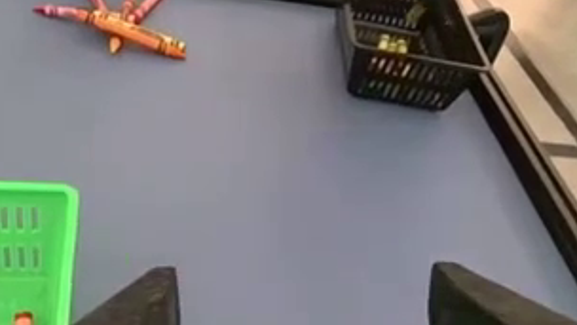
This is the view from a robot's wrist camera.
**Point <181, 35> — depth, in cm?**
53.9

**Checking: how far is point <426, 29> from my camera right now, in cm?**
61.2

**From the camera's viewpoint, is point <361, 59> closer in than point <298, 4>? Write 1 for yes and 0 for no.**
1

**What's the depth of point <513, 147> in this frame, in cm?**
49.6

**Point <90, 249> is how far from the camera, in cm?**
33.6

